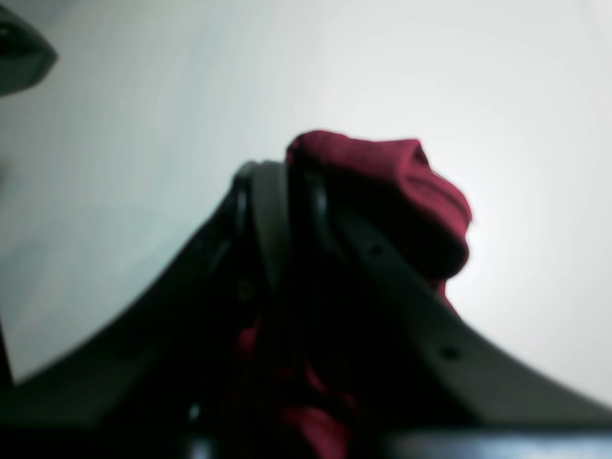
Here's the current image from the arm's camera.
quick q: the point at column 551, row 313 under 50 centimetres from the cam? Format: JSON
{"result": true}
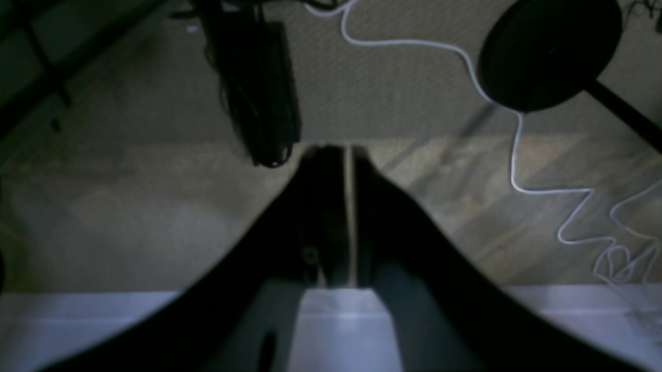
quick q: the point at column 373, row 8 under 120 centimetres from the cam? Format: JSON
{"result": true}
